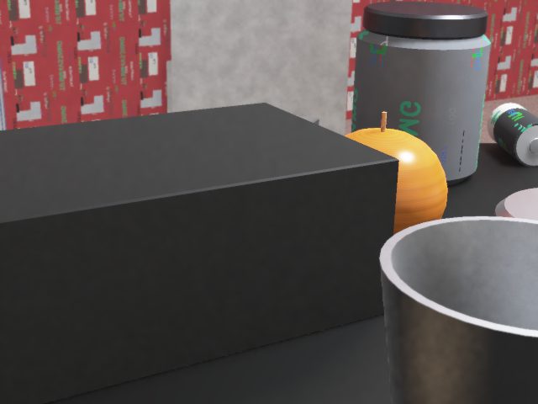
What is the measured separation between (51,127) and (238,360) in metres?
0.142

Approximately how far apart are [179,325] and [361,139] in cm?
15.0

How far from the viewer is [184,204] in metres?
0.308

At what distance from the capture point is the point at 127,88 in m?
3.584

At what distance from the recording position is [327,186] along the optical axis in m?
0.339

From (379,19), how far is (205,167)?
23.6 centimetres

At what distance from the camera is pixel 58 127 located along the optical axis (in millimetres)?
388

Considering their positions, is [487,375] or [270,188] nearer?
[487,375]

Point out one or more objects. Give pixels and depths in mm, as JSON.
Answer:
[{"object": "jar", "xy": [424, 77], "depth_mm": 519}]

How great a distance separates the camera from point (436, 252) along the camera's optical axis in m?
0.260

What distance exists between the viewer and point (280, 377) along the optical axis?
326 millimetres

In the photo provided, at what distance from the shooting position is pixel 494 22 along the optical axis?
457.4 centimetres

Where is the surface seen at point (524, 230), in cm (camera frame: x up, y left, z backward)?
(-0.9, -8.0, -26.2)

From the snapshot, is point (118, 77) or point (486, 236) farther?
point (118, 77)

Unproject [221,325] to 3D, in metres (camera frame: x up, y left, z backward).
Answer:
(-0.049, 0.019, -0.334)

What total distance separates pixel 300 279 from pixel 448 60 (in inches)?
9.04

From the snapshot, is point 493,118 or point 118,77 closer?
point 493,118

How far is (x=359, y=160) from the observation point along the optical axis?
35.0cm
